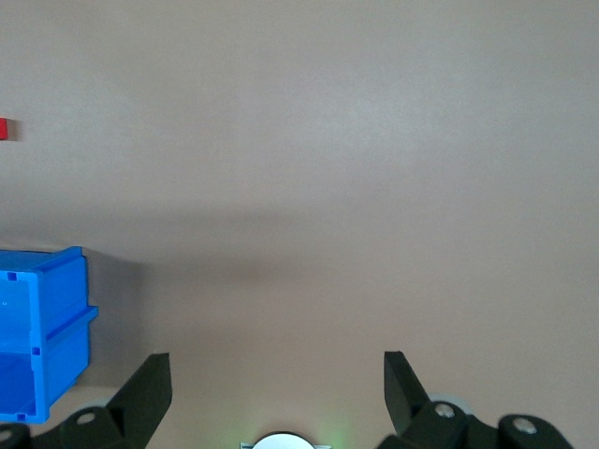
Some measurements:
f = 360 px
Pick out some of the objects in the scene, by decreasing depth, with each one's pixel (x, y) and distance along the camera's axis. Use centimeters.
- red block: [4, 132], 62.9 cm
- blue plastic bin: [46, 315], 56.6 cm

